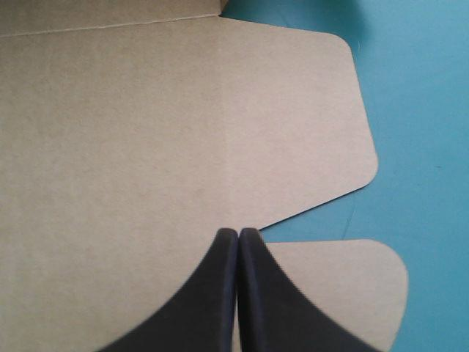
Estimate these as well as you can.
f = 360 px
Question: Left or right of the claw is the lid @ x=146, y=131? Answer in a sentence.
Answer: Compared with the jaws, the lid @ x=146, y=131 is off to the left.

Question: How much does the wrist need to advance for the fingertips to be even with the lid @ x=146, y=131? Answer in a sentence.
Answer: The forward offset of the lid @ x=146, y=131 from the gripper's fingertips along the gripper's axis is 5.2 in.

